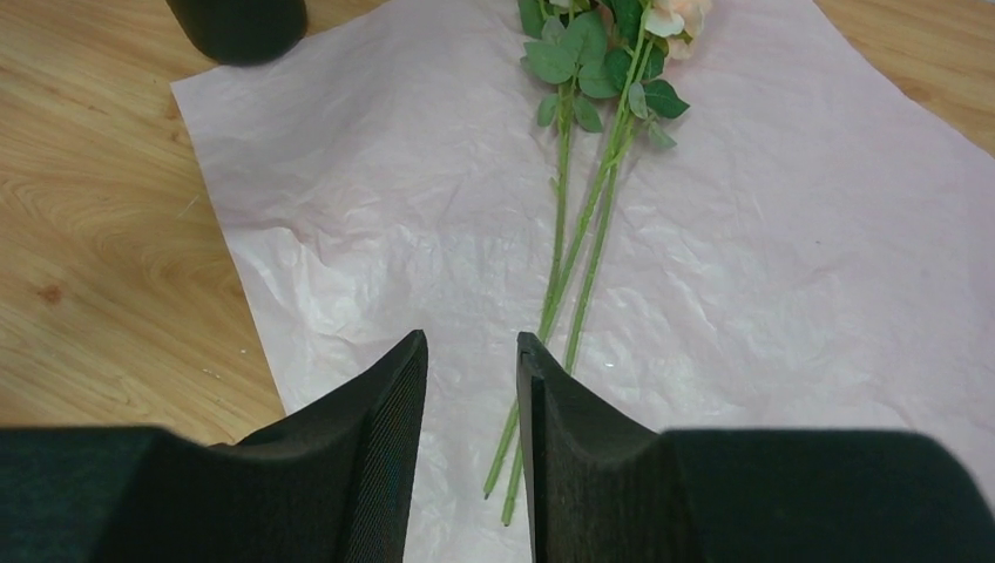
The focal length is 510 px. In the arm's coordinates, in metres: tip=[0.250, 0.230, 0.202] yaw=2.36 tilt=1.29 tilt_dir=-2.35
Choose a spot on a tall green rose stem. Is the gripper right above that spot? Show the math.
Tall green rose stem: at (620, 141)
Where the gripper would land: (480, 428)
Gap right in the image ≈ 0.098 m
Gap up in the image ≈ 0.198 m
Image right, in the arm's axes = (cos(yaw), sin(yaw)) = (cos(2.36), sin(2.36)) = (-0.710, 0.704)
Image up, in the arm's axes = (-sin(yaw), cos(yaw)) = (-0.704, -0.710)
Move = gap right · image right + gap up · image up = 0.098 · (-0.710, 0.704) + 0.198 · (-0.704, -0.710) = (-0.209, -0.072) m
Goal = tip + move = (0.250, 0.230) + (-0.209, -0.072) = (0.041, 0.158) m
Distance to move = √((-0.209)² + (-0.072)²) = 0.221 m
Lined up (within 0.02 m)? 0.221 ≥ 0.02, so no
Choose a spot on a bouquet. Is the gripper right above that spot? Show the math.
Bouquet: at (602, 46)
Where the gripper would land: (480, 428)
Gap right in the image ≈ 0.092 m
Gap up in the image ≈ 0.282 m
Image right, in the arm's axes = (cos(yaw), sin(yaw)) = (cos(2.36), sin(2.36)) = (-0.710, 0.704)
Image up, in the arm's axes = (-sin(yaw), cos(yaw)) = (-0.704, -0.710)
Move = gap right · image right + gap up · image up = 0.092 · (-0.710, 0.704) + 0.282 · (-0.704, -0.710) = (-0.264, -0.135) m
Goal = tip + move = (0.250, 0.230) + (-0.264, -0.135) = (-0.014, 0.095) m
Distance to move = √((-0.264)² + (-0.135)²) = 0.297 m
Lined up (within 0.02 m)? 0.297 ≥ 0.02, so no
